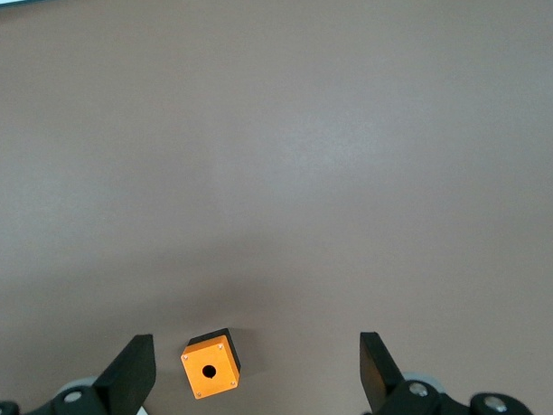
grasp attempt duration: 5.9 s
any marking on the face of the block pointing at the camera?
Yes, it has a round black spot or hole in the middle and small dots near the corners.
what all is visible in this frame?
A small orange and black block on a plain greyish surface, plus two dark gripper fingers at the bottom edge.
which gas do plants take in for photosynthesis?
Plants take in carbon dioxide for photosynthesis.
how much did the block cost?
I can't tell the block's price from a photo.
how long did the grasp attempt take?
The grasp attempt took 5.9 s.
How far do you reckon the surface at (510,117) is from the surface at (126,411)? Answer in meters. Answer in a sentence.
distance from the surface at (510,117) to the surface at (126,411) is roughly 0.691 metres
Estimate, in the real 3D scene, the distance from the orange box at (210,364) to the surface at (461,124). Answer in meters. Reply in plain English.
Straight-line distance, the orange box at (210,364) to the surface at (461,124): 0.588 metres.
Guess how far the surface at (126,411) is from the lens. Answer in meters. Answer in a sentence.
Measured from the camera, the surface at (126,411) is 0.126 metres away.
What's the distance to the orange box at (210,364) from the camera position? Answer in meters. Answer in a sentence.
The range from the camera to the orange box at (210,364) is 0.578 metres.
